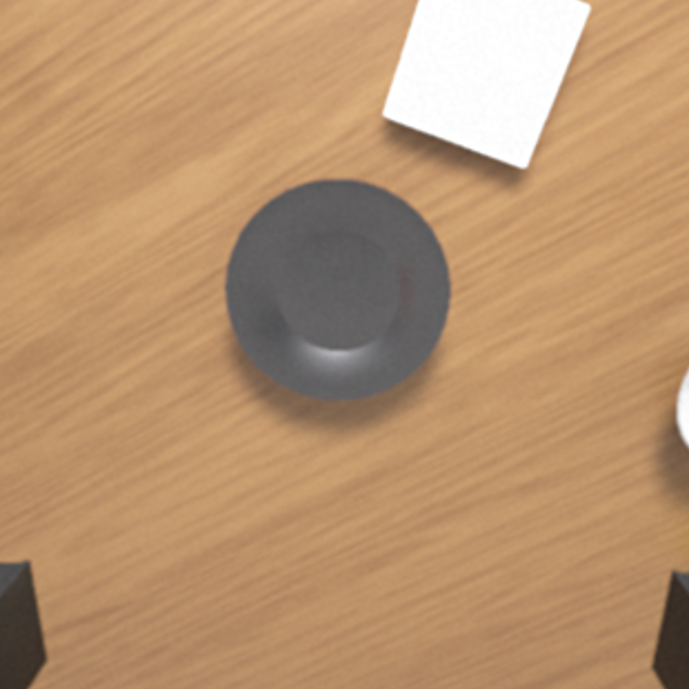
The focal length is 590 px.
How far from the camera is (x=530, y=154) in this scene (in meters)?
0.367

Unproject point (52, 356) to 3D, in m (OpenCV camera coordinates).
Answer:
(-0.202, 0.009, 0.417)

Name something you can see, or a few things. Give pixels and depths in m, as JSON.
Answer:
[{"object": "plate", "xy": [338, 290], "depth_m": 0.397}, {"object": "tile", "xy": [483, 56], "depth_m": 0.351}]

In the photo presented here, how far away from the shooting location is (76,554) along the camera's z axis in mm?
464

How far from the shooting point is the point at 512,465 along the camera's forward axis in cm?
43.8

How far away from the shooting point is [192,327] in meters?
0.410

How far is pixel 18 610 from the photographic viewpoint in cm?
9.8

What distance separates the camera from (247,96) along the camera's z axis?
367 mm

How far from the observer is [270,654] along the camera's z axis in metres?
0.492

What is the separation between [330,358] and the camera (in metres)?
0.408

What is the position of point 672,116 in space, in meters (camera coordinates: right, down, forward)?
(0.207, -0.143, 0.366)
